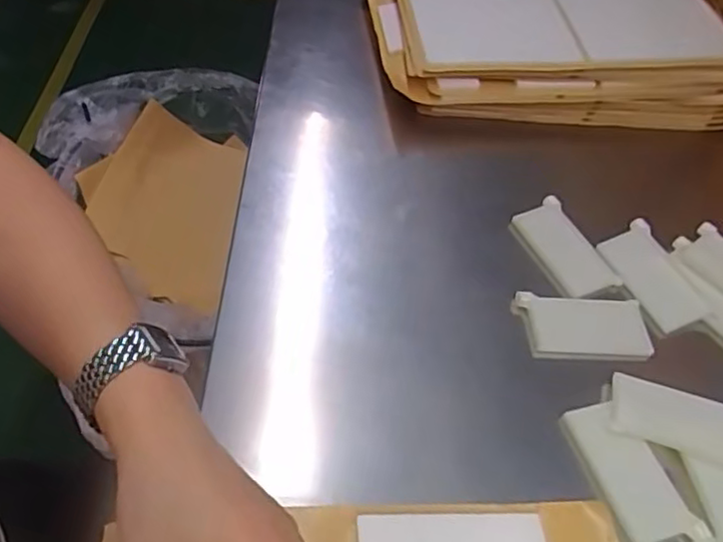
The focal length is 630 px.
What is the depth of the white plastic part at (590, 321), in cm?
40.9
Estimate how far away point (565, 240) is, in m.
0.442
